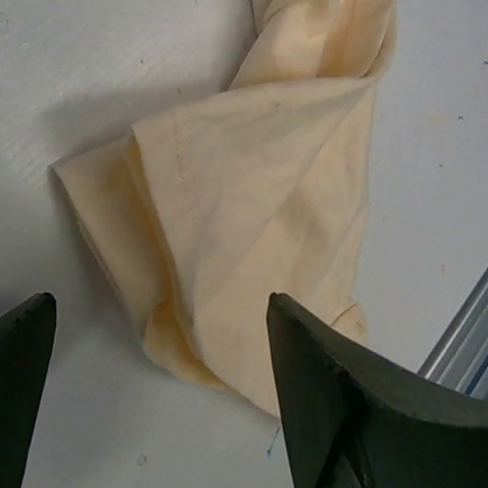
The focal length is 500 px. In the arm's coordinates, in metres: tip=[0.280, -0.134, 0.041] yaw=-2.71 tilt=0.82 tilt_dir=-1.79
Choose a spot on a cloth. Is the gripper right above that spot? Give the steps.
Cloth: at (228, 201)
Where the gripper would land: (130, 280)
Gap right in the picture ≈ 0.030 m
Gap up in the picture ≈ 0.027 m
Picture right, in the arm's axes = (cos(yaw), sin(yaw)) = (cos(-2.71), sin(-2.71)) = (-0.908, -0.418)
Picture up, in the arm's axes = (-sin(yaw), cos(yaw)) = (0.418, -0.908)
Move = gap right × picture right + gap up × picture up = 0.030 × (-0.908, -0.418) + 0.027 × (0.418, -0.908) = (-0.016, -0.037) m
Target = tip + move = (0.280, -0.134) + (-0.016, -0.037) = (0.264, -0.171) m
Distance to move = √((-0.016)² + (-0.037)²) = 0.040 m
Lined up (within 0.02 m)? 0.040 ≥ 0.02, so no
